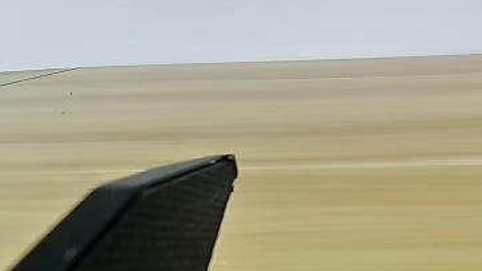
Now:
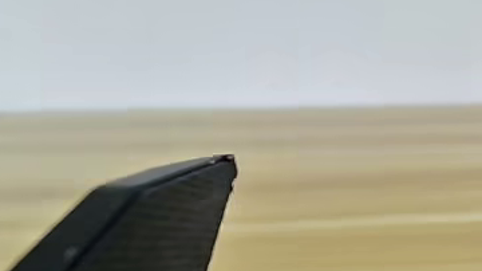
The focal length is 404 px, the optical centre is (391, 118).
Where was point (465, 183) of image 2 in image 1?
out of view
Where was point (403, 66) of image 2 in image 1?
[457, 17]
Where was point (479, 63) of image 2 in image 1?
out of view
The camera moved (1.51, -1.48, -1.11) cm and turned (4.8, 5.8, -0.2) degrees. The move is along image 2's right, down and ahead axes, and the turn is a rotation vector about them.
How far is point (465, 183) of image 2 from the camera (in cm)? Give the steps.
Same point in image 1: out of view, so can't triangulate
Depth by eye ≈ 36.0 cm
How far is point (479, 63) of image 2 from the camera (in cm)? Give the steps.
Same point in image 1: out of view, so can't triangulate
Depth by eye ≈ 53.2 cm
